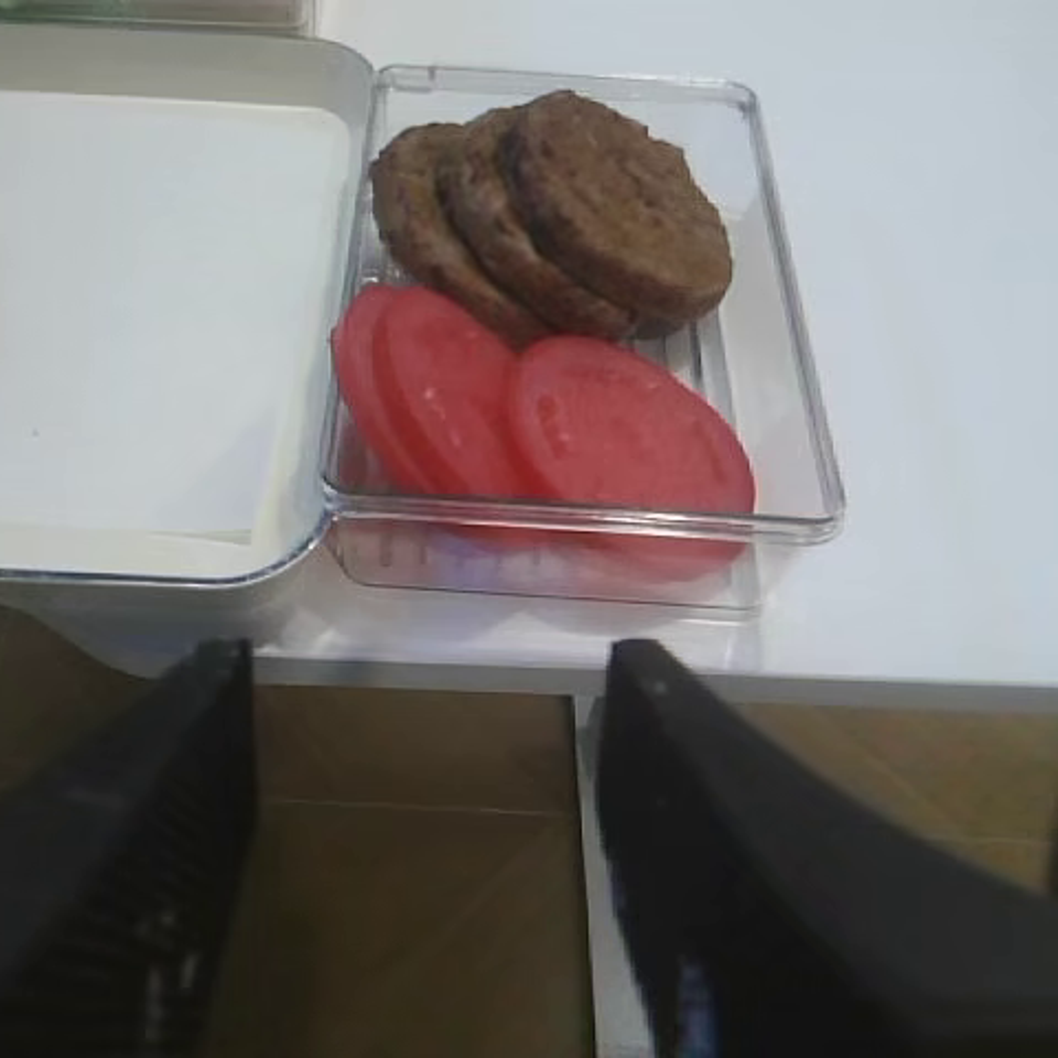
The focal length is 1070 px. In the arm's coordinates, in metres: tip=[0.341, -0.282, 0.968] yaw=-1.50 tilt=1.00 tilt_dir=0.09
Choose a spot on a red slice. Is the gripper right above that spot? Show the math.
Red slice: pixel (355, 331)
Where the gripper would land: (443, 997)
Offset right in the picture ≈ -0.021 m
Offset up in the picture ≈ 0.152 m
Picture right, in the arm's axes = (cos(yaw), sin(yaw)) = (cos(-1.50), sin(-1.50)) = (0.071, -0.997)
Picture up, in the arm's axes = (-sin(yaw), cos(yaw)) = (0.997, 0.071)
Move = offset right × picture right + offset up × picture up = -0.021 × (0.071, -0.997) + 0.152 × (0.997, 0.071) = (0.150, 0.032) m
Goal = tip + move = (0.341, -0.282) + (0.150, 0.032) = (0.491, -0.250) m
Length of the move = √(0.150² + 0.032²) = 0.153 m
Lined up (within 0.02 m)? 0.153 ≥ 0.02, so no
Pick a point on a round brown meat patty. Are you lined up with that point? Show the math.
Round brown meat patty: pixel (611, 203)
Where the gripper would land: (443, 997)
Offset right in the picture ≈ 0.055 m
Offset up in the picture ≈ 0.223 m
Picture right, in the arm's axes = (cos(yaw), sin(yaw)) = (cos(-1.50), sin(-1.50)) = (0.071, -0.997)
Picture up, in the arm's axes = (-sin(yaw), cos(yaw)) = (0.997, 0.071)
Move = offset right × picture right + offset up × picture up = 0.055 × (0.071, -0.997) + 0.223 × (0.997, 0.071) = (0.226, -0.039) m
Goal = tip + move = (0.341, -0.282) + (0.226, -0.039) = (0.567, -0.321) m
Length of the move = √(0.226² + (-0.039)²) = 0.229 m
Lined up (within 0.02 m)? 0.229 ≥ 0.02, so no
